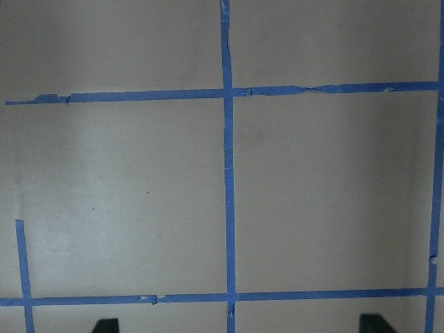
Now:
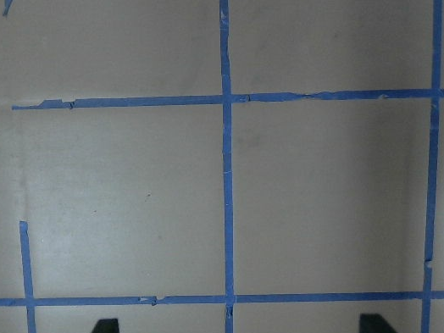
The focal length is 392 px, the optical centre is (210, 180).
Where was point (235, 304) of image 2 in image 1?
[237, 302]
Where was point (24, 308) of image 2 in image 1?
[21, 307]
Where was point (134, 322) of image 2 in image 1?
[134, 321]
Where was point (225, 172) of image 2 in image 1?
[227, 168]
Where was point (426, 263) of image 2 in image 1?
[431, 260]
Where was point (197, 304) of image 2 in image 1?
[199, 303]
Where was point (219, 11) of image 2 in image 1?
[220, 1]
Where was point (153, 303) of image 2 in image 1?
[154, 302]
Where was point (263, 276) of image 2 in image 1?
[265, 274]
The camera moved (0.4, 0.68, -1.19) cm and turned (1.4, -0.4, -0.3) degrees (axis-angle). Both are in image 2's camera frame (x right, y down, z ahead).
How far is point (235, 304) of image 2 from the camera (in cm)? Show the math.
In image 1: (237, 302)
Lens distortion: small
Corrected for the turn = (237, 302) rotated by (-1.4, 0.4, 0.3) degrees = (239, 313)
Disparity in y = 313 - 304 = 9 px, too small to triangulate
Estimated depth: about 48.0 cm
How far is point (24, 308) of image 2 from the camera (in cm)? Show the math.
In image 1: (21, 307)
Lens distortion: small
Corrected for the turn = (21, 307) rotated by (-1.4, 0.4, 0.3) degrees = (22, 316)
Disparity in y = 316 - 308 = 8 px, too small to triangulate
Estimated depth: about 48.4 cm
